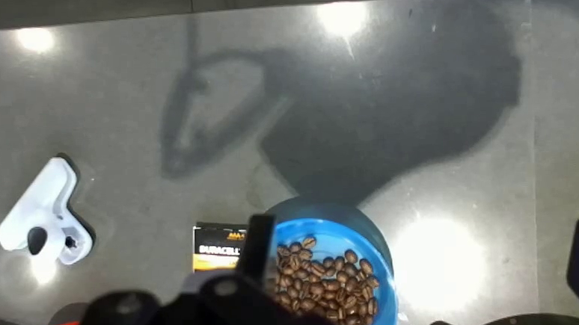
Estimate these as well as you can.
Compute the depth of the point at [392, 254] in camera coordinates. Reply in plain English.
16.4 in, roughly.
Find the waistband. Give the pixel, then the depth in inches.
I can't see the waistband here.
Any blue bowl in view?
yes
